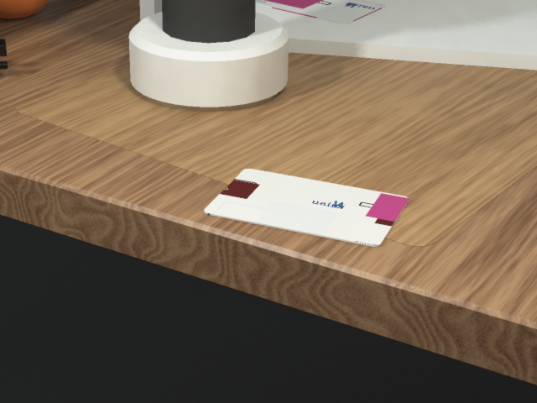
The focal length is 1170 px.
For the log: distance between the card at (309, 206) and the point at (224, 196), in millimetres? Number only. 42
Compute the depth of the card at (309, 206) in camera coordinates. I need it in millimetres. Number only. 555
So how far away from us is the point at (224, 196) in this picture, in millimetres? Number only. 564
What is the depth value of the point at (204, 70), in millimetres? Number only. 648
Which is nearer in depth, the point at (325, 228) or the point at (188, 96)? point at (325, 228)
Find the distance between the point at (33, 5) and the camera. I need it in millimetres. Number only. 794
